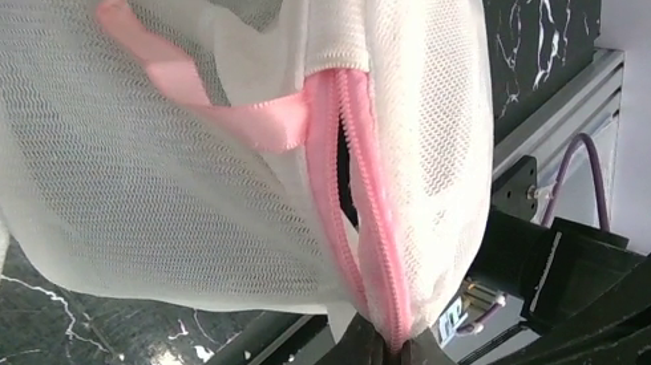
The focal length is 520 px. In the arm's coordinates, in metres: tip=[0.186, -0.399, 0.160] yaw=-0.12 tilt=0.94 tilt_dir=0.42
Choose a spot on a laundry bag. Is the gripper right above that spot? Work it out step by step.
Laundry bag: at (308, 41)
Going straight down, the gripper lands at: (154, 198)
Gap right in the picture ≈ -0.019 m, ignoring height (the point only appears right of the landing spot because of the viewpoint)
Gap up in the picture ≈ 0.073 m
Picture right, in the arm's axes = (cos(yaw), sin(yaw)) = (cos(-0.12), sin(-0.12)) = (0.993, -0.120)
Picture up, in the arm's axes = (-sin(yaw), cos(yaw)) = (0.120, 0.993)
Move = gap right × picture right + gap up × picture up = -0.019 × (0.993, -0.120) + 0.073 × (0.120, 0.993) = (-0.010, 0.075) m
Target = tip + move = (0.186, -0.399) + (-0.010, 0.075) = (0.176, -0.324) m
Length of the move = √((-0.010)² + 0.075²) = 0.076 m
Lined up (within 0.02 m)? 0.076 ≥ 0.02, so no
